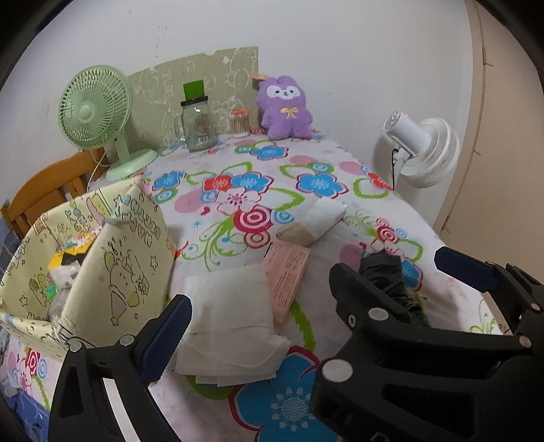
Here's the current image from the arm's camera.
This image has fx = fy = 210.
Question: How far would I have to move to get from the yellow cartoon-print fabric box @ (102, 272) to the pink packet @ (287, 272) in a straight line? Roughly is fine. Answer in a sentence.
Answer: The pink packet @ (287, 272) lies at a distance from the yellow cartoon-print fabric box @ (102, 272) of about 15 cm.

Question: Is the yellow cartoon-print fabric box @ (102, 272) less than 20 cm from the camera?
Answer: Yes

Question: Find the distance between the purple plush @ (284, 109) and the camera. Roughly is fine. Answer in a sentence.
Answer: The purple plush @ (284, 109) sits 46 cm from the camera.

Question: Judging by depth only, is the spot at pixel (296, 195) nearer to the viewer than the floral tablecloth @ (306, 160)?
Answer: Yes

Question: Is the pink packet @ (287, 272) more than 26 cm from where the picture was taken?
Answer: No

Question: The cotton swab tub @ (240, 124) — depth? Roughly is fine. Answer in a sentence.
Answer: The estimated depth of the cotton swab tub @ (240, 124) from the camera is 52 cm.

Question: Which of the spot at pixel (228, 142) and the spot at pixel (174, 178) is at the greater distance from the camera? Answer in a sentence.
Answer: Between the spot at pixel (228, 142) and the spot at pixel (174, 178), the more distant from the lens is the spot at pixel (228, 142).

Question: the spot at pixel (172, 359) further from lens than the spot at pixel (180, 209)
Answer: No

